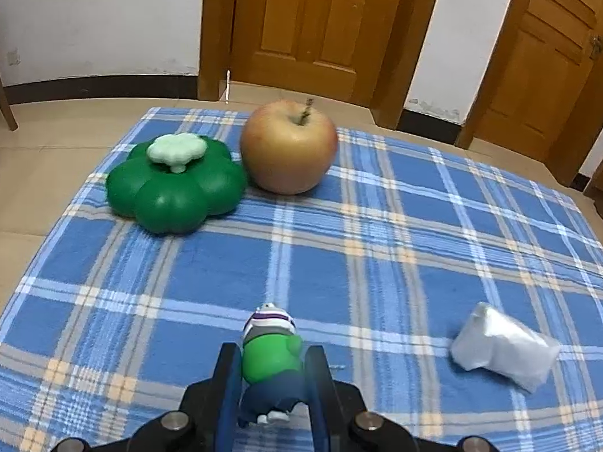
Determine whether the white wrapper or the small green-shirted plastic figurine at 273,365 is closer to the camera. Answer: small green-shirted plastic figurine
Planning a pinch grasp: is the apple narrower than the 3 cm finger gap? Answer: nope
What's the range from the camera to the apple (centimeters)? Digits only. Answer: 21.4
